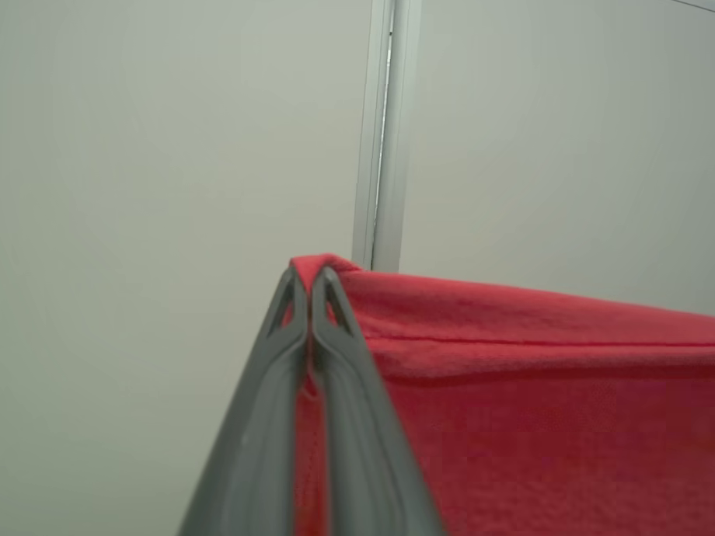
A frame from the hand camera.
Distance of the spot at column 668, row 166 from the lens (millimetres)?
Somewhere near 607 millimetres.

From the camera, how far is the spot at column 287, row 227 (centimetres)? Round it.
It's 50 centimetres away.

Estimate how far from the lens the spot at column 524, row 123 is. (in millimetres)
Close to 552 millimetres.

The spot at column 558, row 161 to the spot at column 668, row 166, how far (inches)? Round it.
It comes to 7 inches.

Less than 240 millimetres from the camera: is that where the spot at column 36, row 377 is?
No.

